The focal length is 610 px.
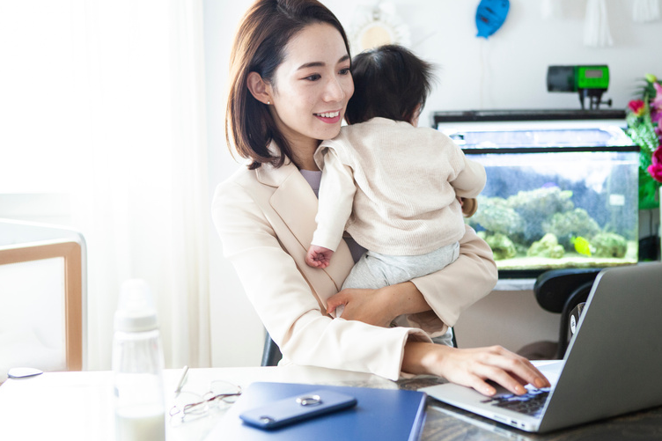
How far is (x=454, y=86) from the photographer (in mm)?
2884

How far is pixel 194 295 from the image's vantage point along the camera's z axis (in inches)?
107

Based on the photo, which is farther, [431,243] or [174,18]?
[174,18]

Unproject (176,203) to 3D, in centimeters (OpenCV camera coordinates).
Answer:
(-66, -7, 257)

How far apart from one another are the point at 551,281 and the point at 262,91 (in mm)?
1378

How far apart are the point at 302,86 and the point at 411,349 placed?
64cm

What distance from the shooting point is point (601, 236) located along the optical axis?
262 centimetres

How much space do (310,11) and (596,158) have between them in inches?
66.8

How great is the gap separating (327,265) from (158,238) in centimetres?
147

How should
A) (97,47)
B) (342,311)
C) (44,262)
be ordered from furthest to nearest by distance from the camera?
(97,47) → (44,262) → (342,311)

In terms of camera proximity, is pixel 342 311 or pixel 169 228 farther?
pixel 169 228

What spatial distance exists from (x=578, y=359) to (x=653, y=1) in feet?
8.97

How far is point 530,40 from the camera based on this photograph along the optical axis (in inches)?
113

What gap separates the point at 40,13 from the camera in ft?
8.06

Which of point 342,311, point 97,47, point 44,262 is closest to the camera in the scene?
point 342,311

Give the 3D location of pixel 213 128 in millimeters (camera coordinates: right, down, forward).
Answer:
(-527, -411, 2716)

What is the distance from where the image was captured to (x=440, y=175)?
138 cm

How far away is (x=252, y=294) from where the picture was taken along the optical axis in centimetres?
119

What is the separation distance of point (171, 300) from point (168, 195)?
46 centimetres

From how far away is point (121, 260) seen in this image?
2508 millimetres

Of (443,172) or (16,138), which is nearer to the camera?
(443,172)

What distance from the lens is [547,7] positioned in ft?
9.15

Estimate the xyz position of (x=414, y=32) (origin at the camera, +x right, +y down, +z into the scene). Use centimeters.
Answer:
(39, -89, 287)
